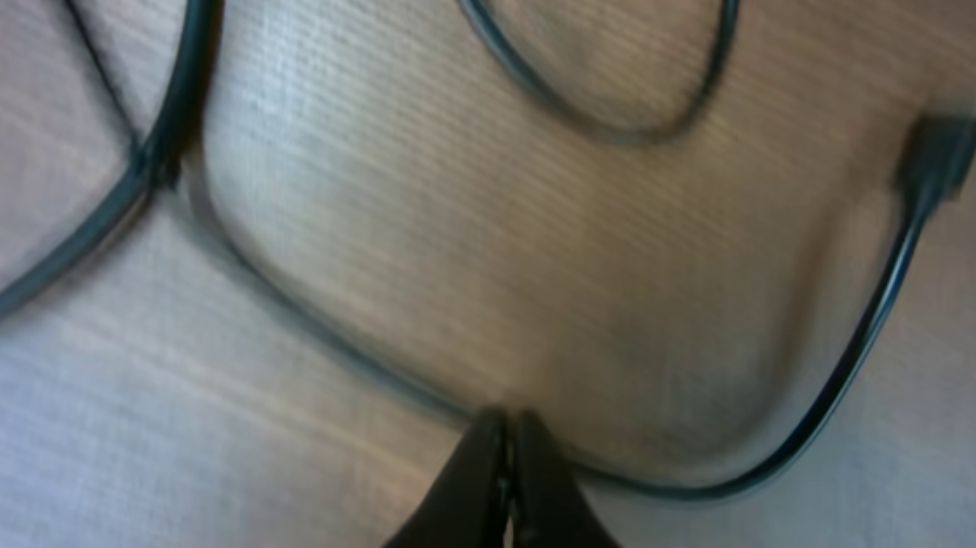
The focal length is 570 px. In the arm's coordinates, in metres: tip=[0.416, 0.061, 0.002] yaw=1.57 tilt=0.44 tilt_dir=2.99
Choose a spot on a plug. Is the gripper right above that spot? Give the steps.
Plug: pixel (945, 133)
Where the gripper would land: (506, 406)
Gap right in the picture ≈ 0.088 m
Gap up in the picture ≈ 0.054 m
Picture right, in the arm's axes = (cos(yaw), sin(yaw)) = (cos(1.57), sin(1.57)) = (0.001, 1.000)
Picture up, in the arm's axes = (-sin(yaw), cos(yaw)) = (-1.000, 0.001)
Move = gap right × picture right + gap up × picture up = 0.088 × (0.001, 1.000) + 0.054 × (-1.000, 0.001) = (-0.054, 0.088) m
New position = tip + move = (0.416, 0.061) + (-0.054, 0.088) = (0.362, 0.149) m
Length of the move = √((-0.054)² + 0.088²) = 0.103 m
Lined up (within 0.02 m)? 0.103 ≥ 0.02, so no
